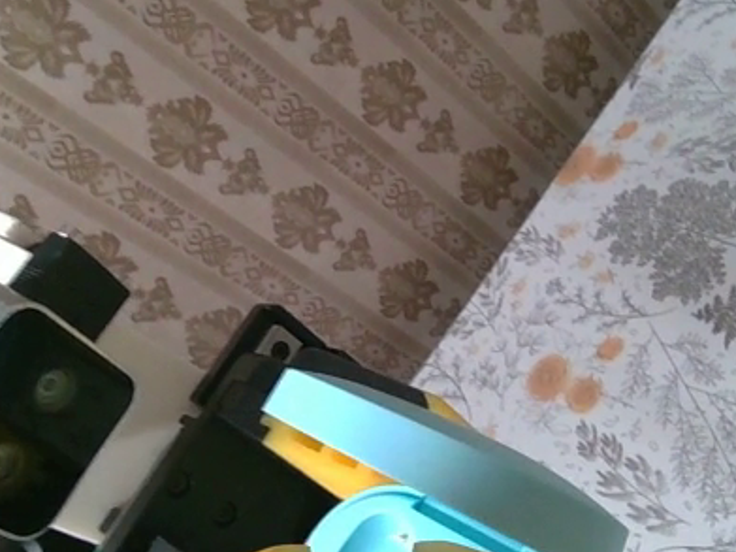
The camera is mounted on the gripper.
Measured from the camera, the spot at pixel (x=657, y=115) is 63.8cm away.
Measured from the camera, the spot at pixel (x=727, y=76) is 60.1cm away.
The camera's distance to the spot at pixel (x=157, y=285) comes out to 66.5cm.
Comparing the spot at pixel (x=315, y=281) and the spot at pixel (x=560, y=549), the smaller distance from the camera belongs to the spot at pixel (x=560, y=549).
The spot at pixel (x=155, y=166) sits 63.6cm from the camera.
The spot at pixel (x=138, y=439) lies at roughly 17.9cm from the camera.
